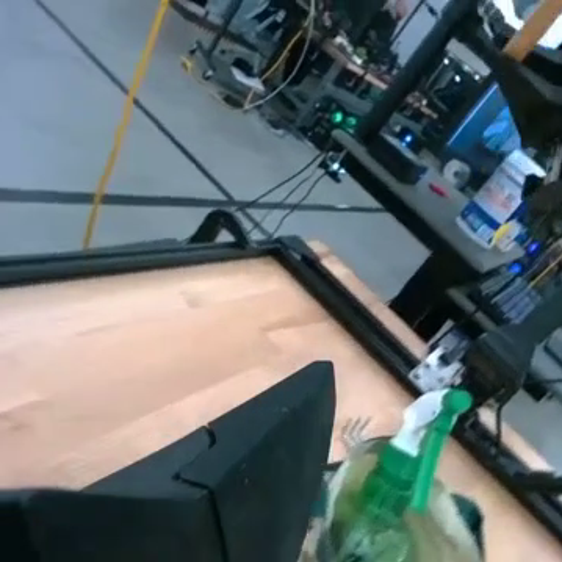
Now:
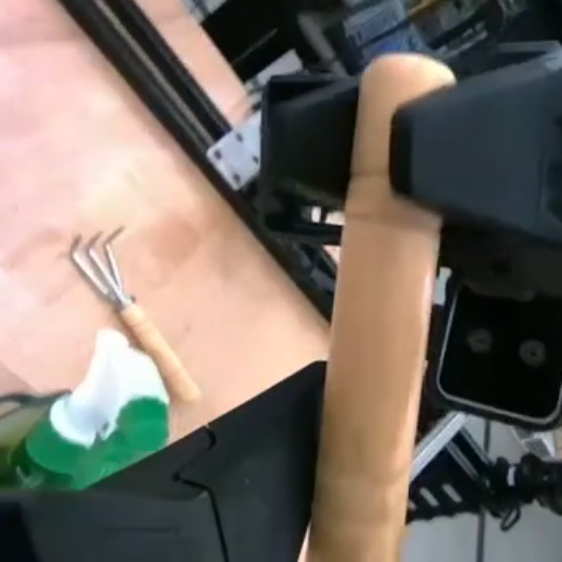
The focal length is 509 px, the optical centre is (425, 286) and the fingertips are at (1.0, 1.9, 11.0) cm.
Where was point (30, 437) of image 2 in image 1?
[384, 461]
